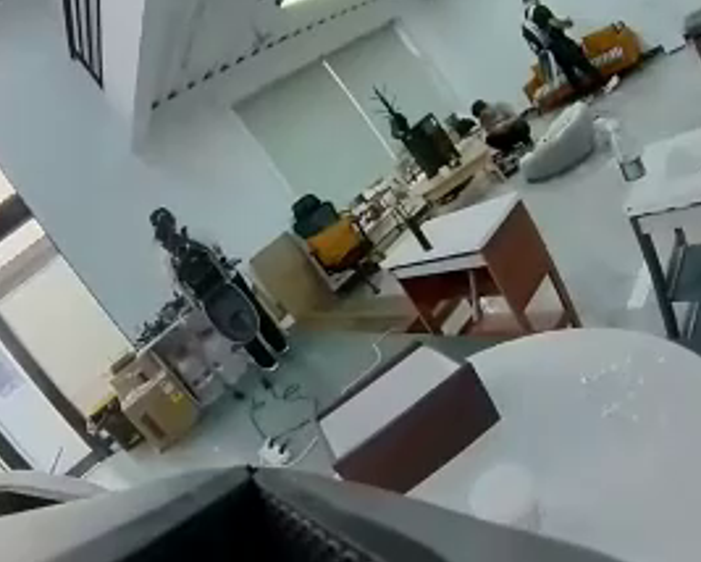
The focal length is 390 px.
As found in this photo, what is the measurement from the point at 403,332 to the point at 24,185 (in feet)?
12.501

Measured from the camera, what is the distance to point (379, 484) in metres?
0.448

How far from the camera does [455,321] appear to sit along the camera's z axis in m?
2.292

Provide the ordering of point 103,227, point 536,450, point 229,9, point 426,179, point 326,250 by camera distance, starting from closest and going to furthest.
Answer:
1. point 536,450
2. point 229,9
3. point 103,227
4. point 326,250
5. point 426,179

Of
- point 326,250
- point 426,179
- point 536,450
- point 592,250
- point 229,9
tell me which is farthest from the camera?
point 426,179

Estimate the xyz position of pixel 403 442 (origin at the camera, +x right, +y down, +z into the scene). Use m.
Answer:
(0.065, 0.187, 0.452)

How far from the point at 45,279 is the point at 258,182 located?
100.94 inches

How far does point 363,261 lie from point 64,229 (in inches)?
126.50

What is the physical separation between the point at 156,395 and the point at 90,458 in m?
1.465

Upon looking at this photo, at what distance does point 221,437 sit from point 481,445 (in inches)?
96.20

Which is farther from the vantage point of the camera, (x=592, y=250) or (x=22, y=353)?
(x=22, y=353)

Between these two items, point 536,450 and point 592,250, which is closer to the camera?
point 536,450

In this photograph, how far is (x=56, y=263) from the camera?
131.92 inches

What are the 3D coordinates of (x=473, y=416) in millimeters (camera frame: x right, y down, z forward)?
(154, 163, 477)

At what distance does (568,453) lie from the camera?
1.299ft

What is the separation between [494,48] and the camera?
5688 mm

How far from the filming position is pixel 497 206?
1.725 metres

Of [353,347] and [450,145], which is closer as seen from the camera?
[353,347]

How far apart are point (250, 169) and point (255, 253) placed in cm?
97.7

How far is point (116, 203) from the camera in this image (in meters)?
3.514

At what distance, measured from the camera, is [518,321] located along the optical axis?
164.3 centimetres

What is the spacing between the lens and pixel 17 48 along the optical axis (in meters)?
2.938

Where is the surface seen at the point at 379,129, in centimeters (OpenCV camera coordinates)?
(44.0, -205.3, 530.4)
